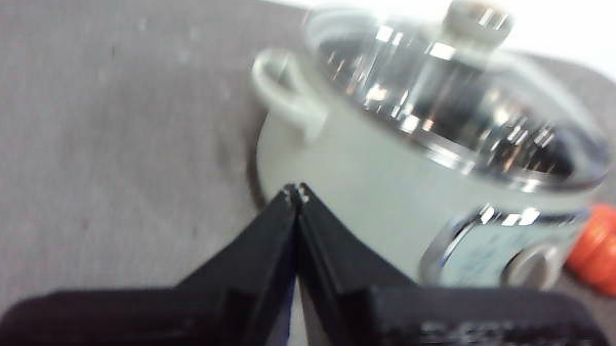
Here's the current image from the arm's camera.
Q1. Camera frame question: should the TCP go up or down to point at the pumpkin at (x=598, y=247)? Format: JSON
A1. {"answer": "down"}

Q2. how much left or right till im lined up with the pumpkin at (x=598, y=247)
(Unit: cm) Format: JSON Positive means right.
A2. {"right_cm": 26.2}

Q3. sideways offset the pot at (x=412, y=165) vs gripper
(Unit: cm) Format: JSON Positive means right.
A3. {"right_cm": 6.5}

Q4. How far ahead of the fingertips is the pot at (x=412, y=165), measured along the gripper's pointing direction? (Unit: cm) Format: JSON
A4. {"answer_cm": 11.7}

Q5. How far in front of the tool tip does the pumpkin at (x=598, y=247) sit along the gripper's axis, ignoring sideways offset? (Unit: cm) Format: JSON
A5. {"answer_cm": 22.1}

